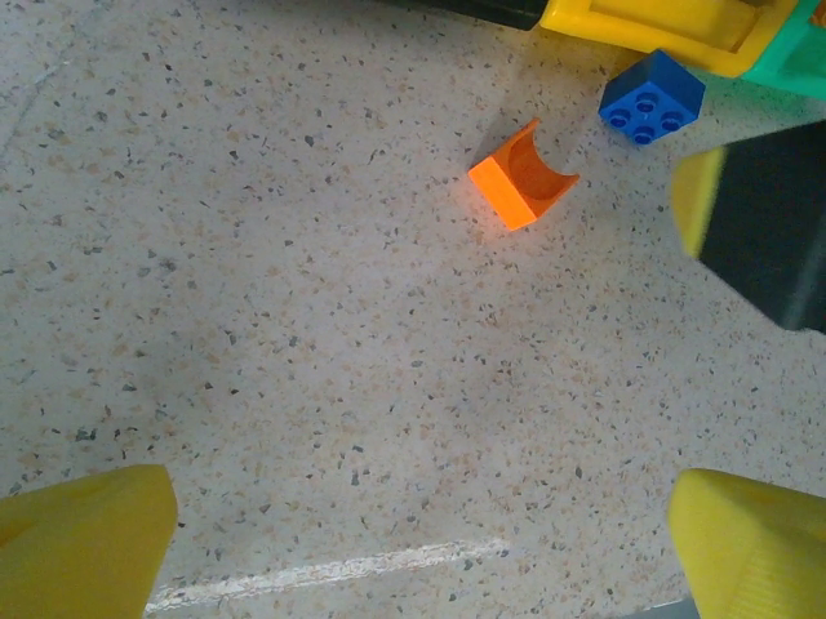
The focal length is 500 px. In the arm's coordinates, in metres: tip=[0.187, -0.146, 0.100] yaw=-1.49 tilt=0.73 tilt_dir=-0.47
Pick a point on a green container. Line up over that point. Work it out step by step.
Green container: at (790, 65)
Where the gripper would land: (312, 437)
Error right in the picture ≈ 0.216 m
Error up in the picture ≈ 0.170 m
Picture right, in the arm's axes = (cos(yaw), sin(yaw)) = (cos(-1.49), sin(-1.49)) = (0.081, -0.997)
Picture up, in the arm's axes = (-sin(yaw), cos(yaw)) = (0.997, 0.081)
Move = error right * picture right + error up * picture up = 0.216 * (0.081, -0.997) + 0.170 * (0.997, 0.081) = (0.187, -0.202) m
New position = tip + move = (0.187, -0.146) + (0.187, -0.202) = (0.374, -0.348) m
Length of the move = sqrt(0.187^2 + (-0.202)^2) = 0.275 m
Lined up already (within 0.02 m)? 0.275 >= 0.02, so no
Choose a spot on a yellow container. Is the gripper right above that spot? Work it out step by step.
Yellow container: at (720, 38)
Where the gripper would land: (312, 437)
Error right in the picture ≈ 0.168 m
Error up in the picture ≈ 0.171 m
Picture right, in the arm's axes = (cos(yaw), sin(yaw)) = (cos(-1.49), sin(-1.49)) = (0.081, -0.997)
Picture up, in the arm's axes = (-sin(yaw), cos(yaw)) = (0.997, 0.081)
Move = error right * picture right + error up * picture up = 0.168 * (0.081, -0.997) + 0.171 * (0.997, 0.081) = (0.184, -0.154) m
New position = tip + move = (0.187, -0.146) + (0.184, -0.154) = (0.371, -0.300) m
Length of the move = sqrt(0.184^2 + (-0.154)^2) = 0.240 m
Lined up (within 0.02 m)? 0.240 >= 0.02, so no
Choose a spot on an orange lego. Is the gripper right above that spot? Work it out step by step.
Orange lego: at (518, 183)
Where the gripper would land: (312, 437)
Error right in the picture ≈ 0.075 m
Error up in the picture ≈ 0.097 m
Picture right, in the arm's axes = (cos(yaw), sin(yaw)) = (cos(-1.49), sin(-1.49)) = (0.081, -0.997)
Picture up, in the arm's axes = (-sin(yaw), cos(yaw)) = (0.997, 0.081)
Move = error right * picture right + error up * picture up = 0.075 * (0.081, -0.997) + 0.097 * (0.997, 0.081) = (0.103, -0.067) m
New position = tip + move = (0.187, -0.146) + (0.103, -0.067) = (0.290, -0.213) m
Length of the move = sqrt(0.103^2 + (-0.067)^2) = 0.123 m
Lined up (within 0.02 m)? 0.123 >= 0.02, so no
